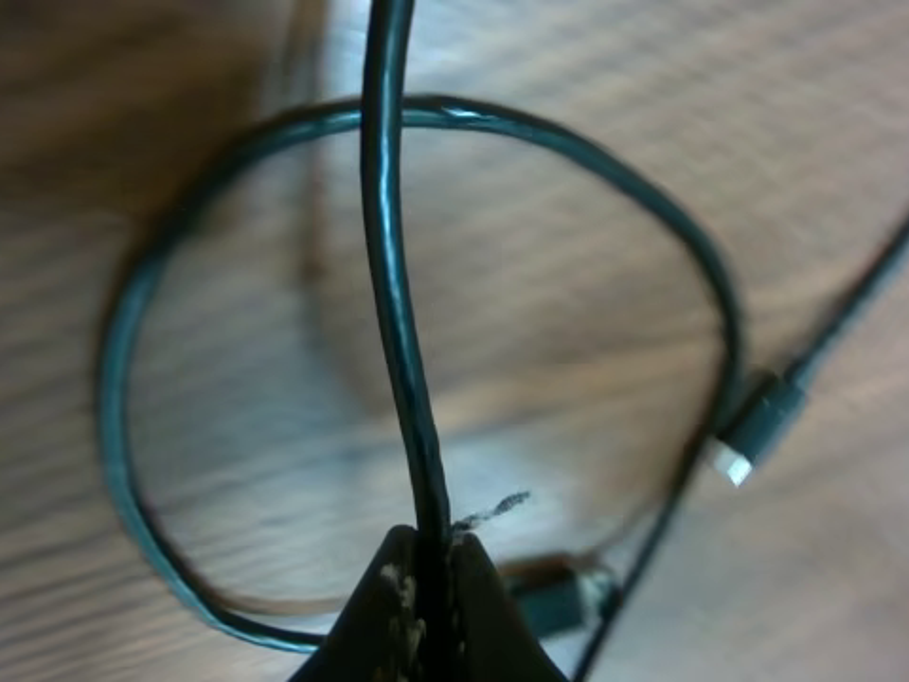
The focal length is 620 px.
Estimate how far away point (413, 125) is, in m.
0.104
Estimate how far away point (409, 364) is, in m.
0.085
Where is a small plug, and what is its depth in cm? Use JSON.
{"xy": [767, 413], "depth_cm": 16.6}
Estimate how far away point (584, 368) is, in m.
0.144
